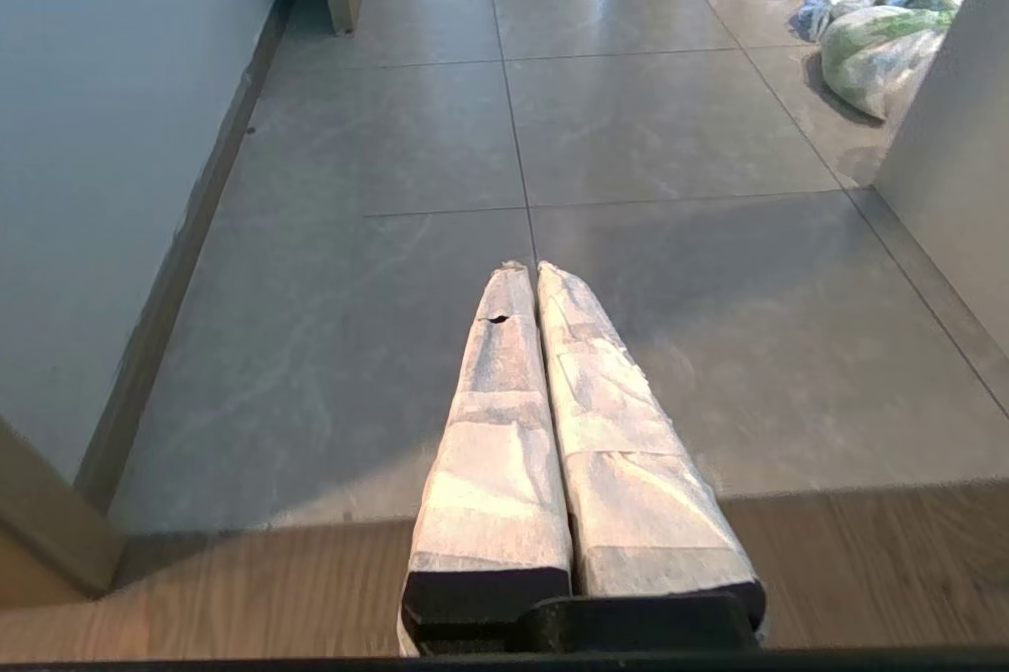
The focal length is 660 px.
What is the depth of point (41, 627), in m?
0.744
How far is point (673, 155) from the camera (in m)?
1.341
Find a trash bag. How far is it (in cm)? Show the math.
Pixel: (883, 39)
Opposite edges: (848, 102), (899, 7)
Span in the image = √((899 − 848)² + (102 − 7)²) = 108 px
Physical span ≈ 24.7 cm
Distance = focal length × physical span ÷ span in the image = 660 × 24.7 ÷ 108 = 150.9 cm
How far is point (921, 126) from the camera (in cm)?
108.9
